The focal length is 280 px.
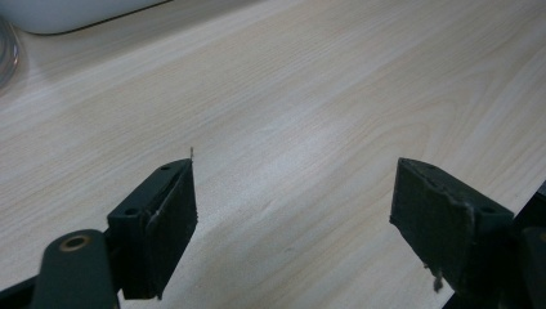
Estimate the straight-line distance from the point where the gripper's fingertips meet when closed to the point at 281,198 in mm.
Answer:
27

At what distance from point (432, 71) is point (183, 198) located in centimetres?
18.1

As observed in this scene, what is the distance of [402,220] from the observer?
0.09 m

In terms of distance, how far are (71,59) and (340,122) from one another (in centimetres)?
16.5

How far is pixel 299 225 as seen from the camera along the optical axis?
0.13 m

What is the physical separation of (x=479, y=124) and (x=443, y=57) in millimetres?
56

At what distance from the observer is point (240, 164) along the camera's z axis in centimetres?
14.3

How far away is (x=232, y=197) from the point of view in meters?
0.13

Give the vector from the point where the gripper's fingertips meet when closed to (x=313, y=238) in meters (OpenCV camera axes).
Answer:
(0.009, 0.031, 0.015)

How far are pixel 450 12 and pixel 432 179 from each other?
206 mm

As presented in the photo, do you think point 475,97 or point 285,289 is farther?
point 475,97

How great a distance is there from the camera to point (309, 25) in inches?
7.78

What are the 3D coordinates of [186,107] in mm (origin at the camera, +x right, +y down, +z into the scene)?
(-49, -27, 157)

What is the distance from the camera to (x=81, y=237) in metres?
0.06

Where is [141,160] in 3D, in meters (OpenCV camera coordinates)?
(-0.066, 0.003, 0.140)

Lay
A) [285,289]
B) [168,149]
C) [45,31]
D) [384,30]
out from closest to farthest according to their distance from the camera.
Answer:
[285,289]
[168,149]
[45,31]
[384,30]

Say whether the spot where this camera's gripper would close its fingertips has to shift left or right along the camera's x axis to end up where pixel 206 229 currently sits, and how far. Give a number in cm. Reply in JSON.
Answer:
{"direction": "left", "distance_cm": 4.0}

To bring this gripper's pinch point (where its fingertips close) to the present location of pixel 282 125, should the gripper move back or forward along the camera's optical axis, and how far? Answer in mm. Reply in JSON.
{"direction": "forward", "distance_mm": 42}

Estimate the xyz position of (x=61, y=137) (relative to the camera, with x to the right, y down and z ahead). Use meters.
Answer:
(-0.109, -0.009, 0.143)

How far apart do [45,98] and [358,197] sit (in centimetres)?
17.7

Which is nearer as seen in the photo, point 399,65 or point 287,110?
point 287,110

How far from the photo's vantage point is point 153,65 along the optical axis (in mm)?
170

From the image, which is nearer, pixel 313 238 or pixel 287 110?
pixel 313 238

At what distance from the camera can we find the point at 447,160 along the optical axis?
0.15m

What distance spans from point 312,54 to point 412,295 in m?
0.15

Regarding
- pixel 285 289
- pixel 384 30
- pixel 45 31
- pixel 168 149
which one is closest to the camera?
pixel 285 289

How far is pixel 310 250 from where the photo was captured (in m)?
0.13
